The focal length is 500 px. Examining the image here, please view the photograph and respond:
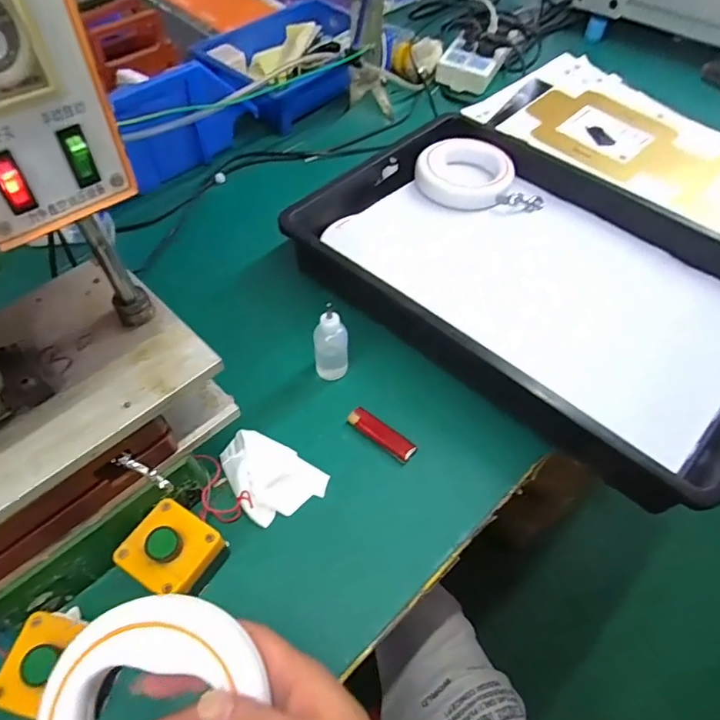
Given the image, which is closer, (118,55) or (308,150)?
(118,55)

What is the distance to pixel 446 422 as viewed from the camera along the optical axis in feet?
1.790

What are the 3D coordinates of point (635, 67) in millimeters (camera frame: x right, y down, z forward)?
(561, -587, 1125)

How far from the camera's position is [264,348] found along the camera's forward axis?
686 mm

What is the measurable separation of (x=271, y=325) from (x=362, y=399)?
0.672ft

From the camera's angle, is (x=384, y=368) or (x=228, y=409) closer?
(x=228, y=409)

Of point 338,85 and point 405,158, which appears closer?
point 405,158

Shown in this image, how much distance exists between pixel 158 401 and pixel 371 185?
1.606 ft

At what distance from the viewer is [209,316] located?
2.249 feet

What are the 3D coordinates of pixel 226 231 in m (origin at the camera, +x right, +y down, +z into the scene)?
(-0.191, -0.177, 0.733)

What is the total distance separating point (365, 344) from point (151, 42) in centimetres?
54.7

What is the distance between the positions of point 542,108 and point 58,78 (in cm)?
87.1

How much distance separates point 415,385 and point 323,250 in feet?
0.650

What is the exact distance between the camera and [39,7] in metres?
0.227

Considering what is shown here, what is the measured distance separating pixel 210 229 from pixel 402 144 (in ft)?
0.972

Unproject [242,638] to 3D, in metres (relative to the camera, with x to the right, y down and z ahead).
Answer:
(-0.073, 0.174, 0.287)

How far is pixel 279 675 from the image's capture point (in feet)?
0.915

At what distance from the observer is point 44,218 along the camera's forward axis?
0.902 ft

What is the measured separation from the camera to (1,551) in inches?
13.41

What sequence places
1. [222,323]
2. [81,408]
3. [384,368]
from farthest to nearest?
[222,323]
[384,368]
[81,408]

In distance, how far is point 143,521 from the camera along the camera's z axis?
418 mm

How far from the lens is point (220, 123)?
2.643 ft

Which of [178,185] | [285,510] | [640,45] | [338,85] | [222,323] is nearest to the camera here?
[285,510]
